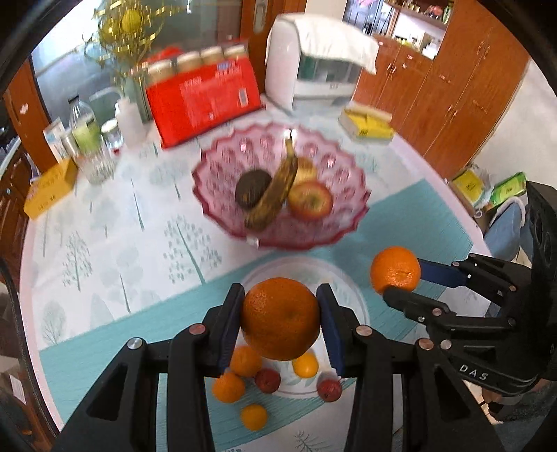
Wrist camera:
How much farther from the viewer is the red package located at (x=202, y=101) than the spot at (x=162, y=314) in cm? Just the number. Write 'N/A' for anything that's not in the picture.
13.1

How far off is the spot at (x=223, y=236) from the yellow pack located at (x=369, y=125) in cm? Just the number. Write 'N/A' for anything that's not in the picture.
46.0

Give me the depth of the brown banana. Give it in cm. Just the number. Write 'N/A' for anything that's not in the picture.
30.3

